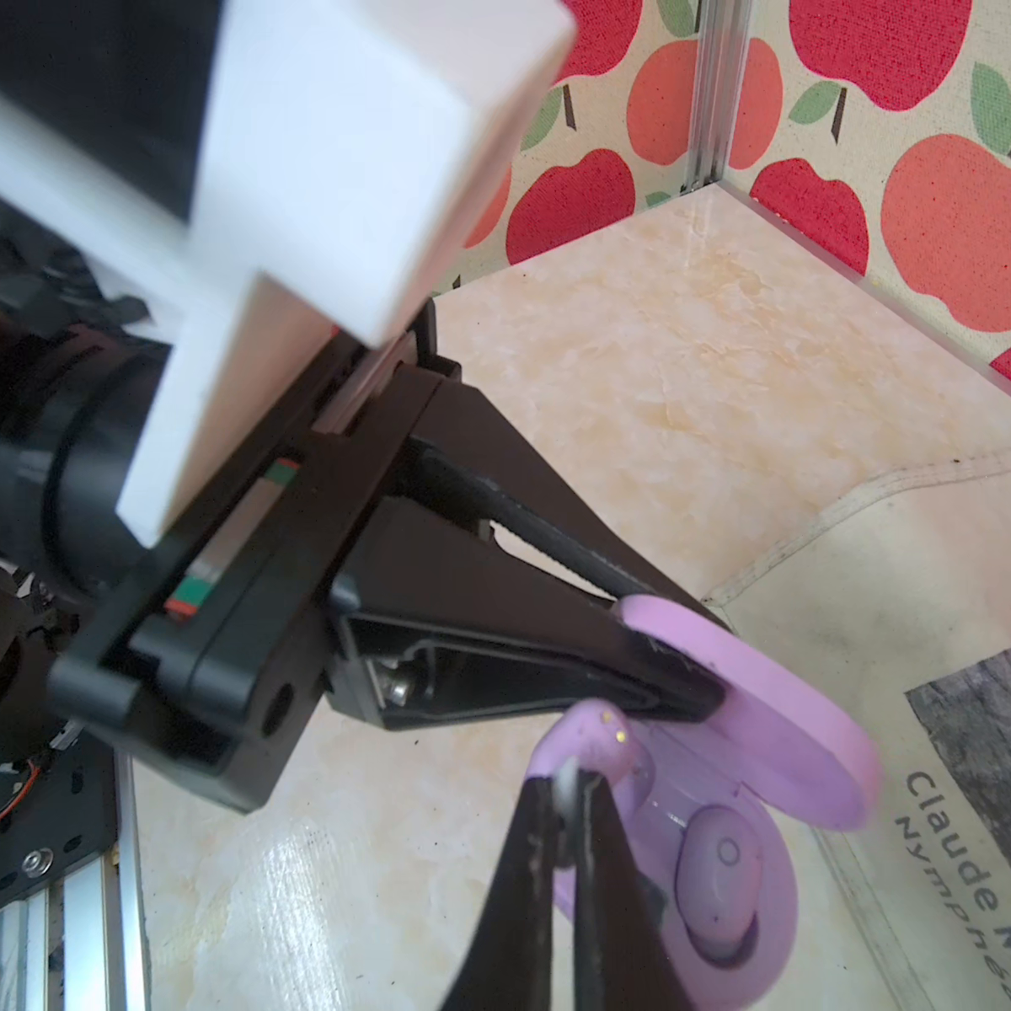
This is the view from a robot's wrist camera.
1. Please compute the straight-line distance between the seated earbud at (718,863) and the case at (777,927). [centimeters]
1.5 centimeters
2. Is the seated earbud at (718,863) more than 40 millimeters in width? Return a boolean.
False
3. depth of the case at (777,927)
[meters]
0.105 meters
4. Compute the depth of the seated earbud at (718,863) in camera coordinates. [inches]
4.2 inches
